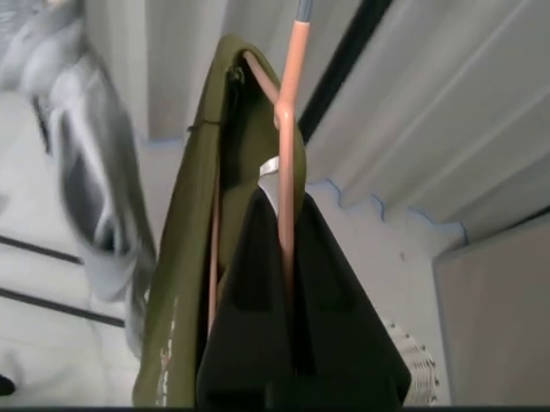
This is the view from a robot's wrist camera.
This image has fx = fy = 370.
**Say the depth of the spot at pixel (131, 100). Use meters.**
approximately 1.244 meters

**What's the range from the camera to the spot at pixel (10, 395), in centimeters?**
approximately 88.8 centimeters

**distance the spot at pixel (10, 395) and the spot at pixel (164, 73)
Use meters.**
approximately 0.976 meters

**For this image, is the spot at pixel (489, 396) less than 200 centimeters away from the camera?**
yes

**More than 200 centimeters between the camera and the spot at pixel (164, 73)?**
no

